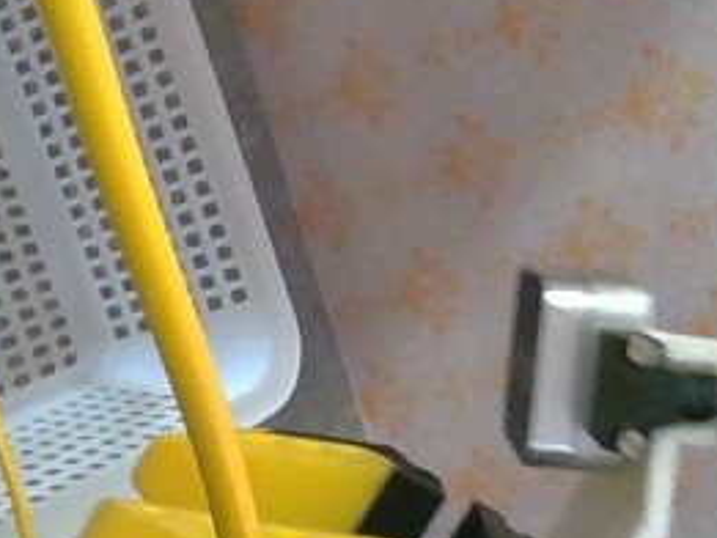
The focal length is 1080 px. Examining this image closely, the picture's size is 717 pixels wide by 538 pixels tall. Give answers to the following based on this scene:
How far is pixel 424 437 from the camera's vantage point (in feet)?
2.50

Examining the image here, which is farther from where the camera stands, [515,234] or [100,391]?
[515,234]

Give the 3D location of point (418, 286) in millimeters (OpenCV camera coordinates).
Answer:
(40, 14, 739)

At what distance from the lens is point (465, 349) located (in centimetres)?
73.0

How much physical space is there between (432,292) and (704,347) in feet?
1.69

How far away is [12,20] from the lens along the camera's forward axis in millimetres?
524

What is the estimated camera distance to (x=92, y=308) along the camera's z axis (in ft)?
1.75

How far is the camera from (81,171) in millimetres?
522

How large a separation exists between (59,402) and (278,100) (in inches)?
13.05

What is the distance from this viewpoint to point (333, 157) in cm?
75.6

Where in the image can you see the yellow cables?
[100, 133]

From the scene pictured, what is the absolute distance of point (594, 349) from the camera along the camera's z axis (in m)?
0.22

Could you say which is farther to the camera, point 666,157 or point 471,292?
point 471,292

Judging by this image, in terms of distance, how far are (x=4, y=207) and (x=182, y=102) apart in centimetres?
10.1

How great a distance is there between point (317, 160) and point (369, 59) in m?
0.08

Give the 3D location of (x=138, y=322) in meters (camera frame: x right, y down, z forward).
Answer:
(-0.109, 0.027, 0.532)

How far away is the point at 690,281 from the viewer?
0.64 m

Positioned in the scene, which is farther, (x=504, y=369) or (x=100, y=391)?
(x=504, y=369)
